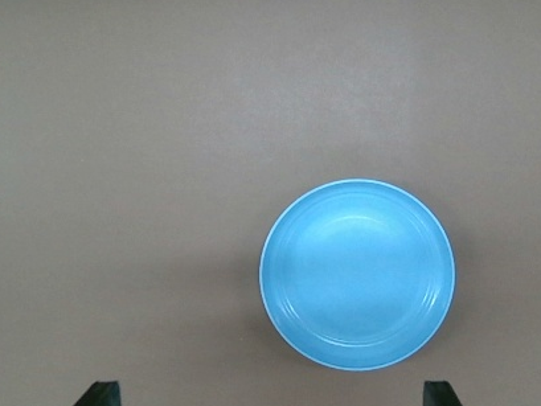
1. So how far is the blue plate at (357,273) from the spot at pixel (175,110)?
approx. 258 mm
2. What is the depth value of the blue plate at (357,273)?
approx. 535 mm
3. Quick one: depth of the spot at pixel (175,110)?
approx. 550 mm
4. Less than 250 mm from the camera: is that where the spot at pixel (289,91) is? Answer yes or no.
no
5. From where this photo was taken, how far away is the spot at pixel (373,70)?
approx. 527 mm
